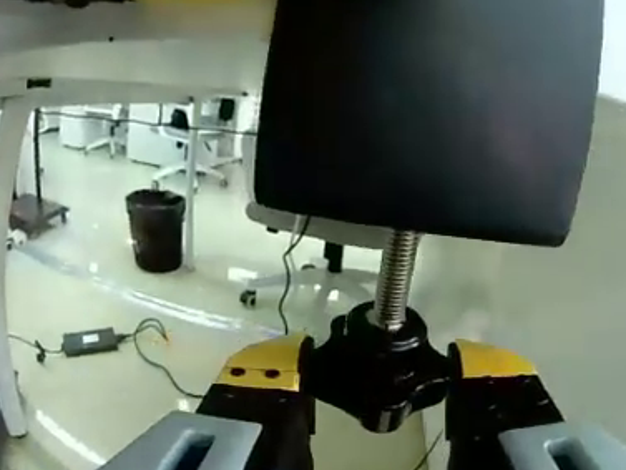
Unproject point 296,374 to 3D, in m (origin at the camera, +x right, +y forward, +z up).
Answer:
(-0.006, 0.089, -0.037)

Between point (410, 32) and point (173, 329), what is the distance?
1157 mm

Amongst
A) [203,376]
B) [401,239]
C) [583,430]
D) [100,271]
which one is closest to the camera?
[583,430]

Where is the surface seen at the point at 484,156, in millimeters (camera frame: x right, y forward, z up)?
(29, 54, 13)

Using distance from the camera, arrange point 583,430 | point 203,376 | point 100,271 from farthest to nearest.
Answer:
1. point 100,271
2. point 203,376
3. point 583,430

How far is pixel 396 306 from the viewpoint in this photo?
9.0 cm

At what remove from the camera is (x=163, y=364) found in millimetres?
888

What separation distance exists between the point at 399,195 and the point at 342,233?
2.983 ft

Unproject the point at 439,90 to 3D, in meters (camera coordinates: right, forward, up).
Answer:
(0.021, 0.052, 0.024)

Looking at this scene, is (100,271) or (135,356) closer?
(135,356)

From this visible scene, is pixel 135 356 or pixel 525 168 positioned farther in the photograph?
pixel 135 356

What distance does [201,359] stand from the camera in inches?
37.17

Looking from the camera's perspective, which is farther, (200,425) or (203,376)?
(203,376)

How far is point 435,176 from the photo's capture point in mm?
57

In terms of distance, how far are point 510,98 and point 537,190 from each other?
0.02 metres

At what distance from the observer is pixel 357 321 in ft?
0.32

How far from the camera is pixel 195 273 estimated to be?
140.7 cm

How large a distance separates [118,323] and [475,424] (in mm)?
1198

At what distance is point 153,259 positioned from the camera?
4.439ft

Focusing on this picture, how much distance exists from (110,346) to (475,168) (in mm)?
1100

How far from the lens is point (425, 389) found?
0.279ft

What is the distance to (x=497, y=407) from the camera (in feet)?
0.22
